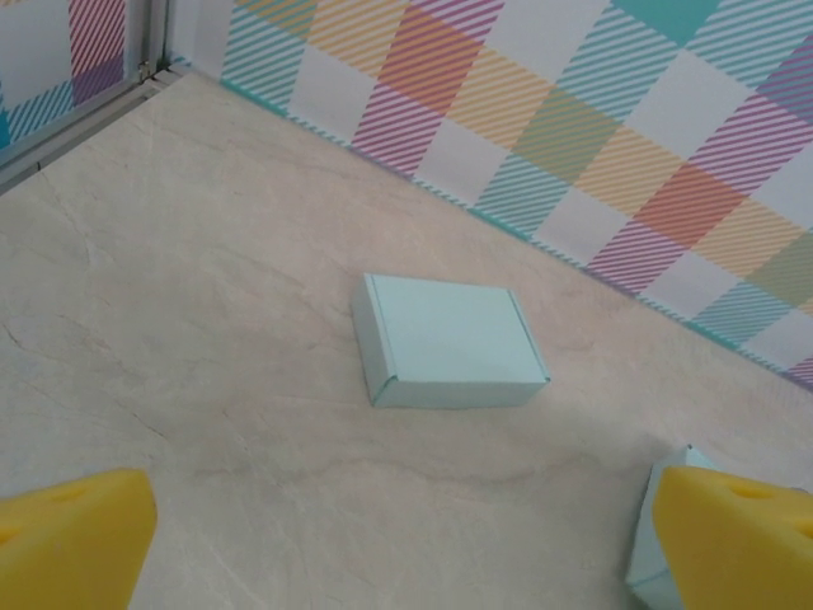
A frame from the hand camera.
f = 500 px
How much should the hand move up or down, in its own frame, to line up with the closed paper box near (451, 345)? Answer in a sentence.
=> The gripper's vertical error to the closed paper box near (451, 345), expressed in its own frame, is 132 millimetres down.
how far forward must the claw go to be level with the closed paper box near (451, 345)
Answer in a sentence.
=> Along where the gripper points, the separation between its tips and the closed paper box near (451, 345) is 280 millimetres.
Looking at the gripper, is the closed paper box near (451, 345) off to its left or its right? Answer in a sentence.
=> Relative to my fingers, the closed paper box near (451, 345) is on my right.
